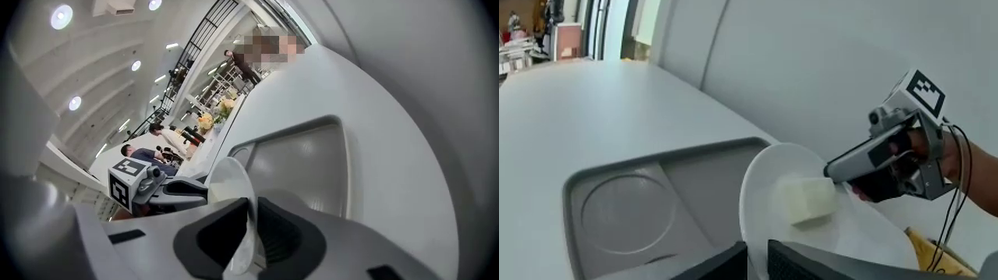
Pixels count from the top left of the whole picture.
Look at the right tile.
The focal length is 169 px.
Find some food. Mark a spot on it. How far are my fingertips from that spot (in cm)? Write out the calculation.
Where the fingertips would meet: pixel (762, 235), depth ≈ 11.0 cm
Food: pixel (805, 202), depth ≈ 12.7 cm
Forward = object depth − fingertip depth = 12.7 − 11.0 = 1.7 cm
Right of the fingertips ≈ 3.5 cm
Down from the fingertips ≈ -1.8 cm
Total distance = √(forward² + right² + down²) = √(1.7² + 3.5² + (-1.8)²) = 4.3 cm
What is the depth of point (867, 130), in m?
0.406
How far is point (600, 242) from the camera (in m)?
0.112
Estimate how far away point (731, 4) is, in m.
0.462
